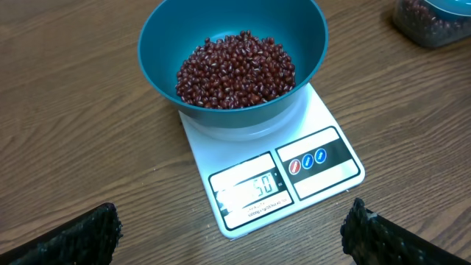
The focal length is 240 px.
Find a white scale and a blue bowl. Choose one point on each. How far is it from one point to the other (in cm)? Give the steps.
White scale: at (278, 164), depth ~ 23.7 cm
Blue bowl: at (184, 21), depth ~ 25.9 cm
Offset across the image ~ 18.1 cm
Depth offset = 25.9 - 23.7 = 2.2 cm
Total distance = sqrt(offset across the image**2 + depth offset**2) = sqrt(18.1**2 + 2.2**2) = 18.2 cm
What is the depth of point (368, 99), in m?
0.28
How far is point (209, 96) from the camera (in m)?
0.24
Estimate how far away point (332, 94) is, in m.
0.29
